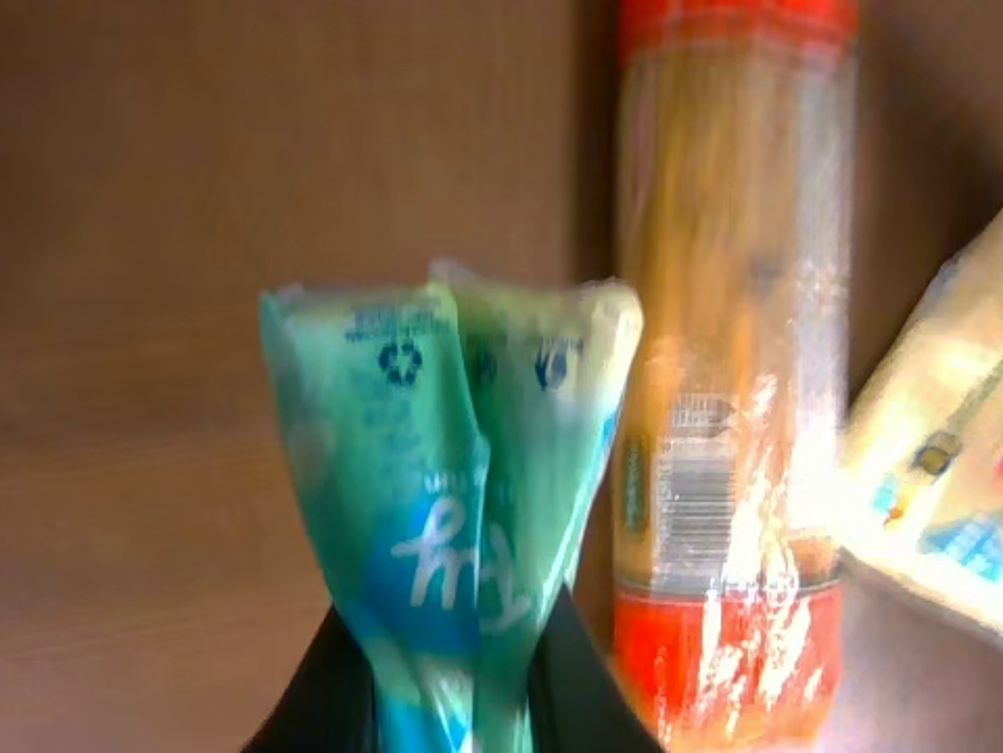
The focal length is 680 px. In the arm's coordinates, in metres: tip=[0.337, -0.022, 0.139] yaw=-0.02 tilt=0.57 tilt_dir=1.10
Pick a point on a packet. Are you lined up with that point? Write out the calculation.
Packet: pixel (989, 417)
Where the gripper would land: (342, 492)
Offset right in the image ≈ 0.254 m
Offset up in the image ≈ 0.029 m
Image right, in the arm's axes = (cos(yaw), sin(yaw)) = (cos(-0.02), sin(-0.02)) = (1.000, -0.020)
Image up, in the arm's axes = (-sin(yaw), cos(yaw)) = (0.020, 1.000)
Move = offset right * image right + offset up * image up = 0.254 * (1.000, -0.020) + 0.029 * (0.020, 1.000) = (0.255, 0.024) m
Target = tip + move = (0.337, -0.022) + (0.255, 0.024) = (0.592, 0.002) m
Distance to move = sqrt(0.255^2 + 0.024^2) = 0.256 m
Lined up (within 0.02 m)? 0.256 >= 0.02, so no
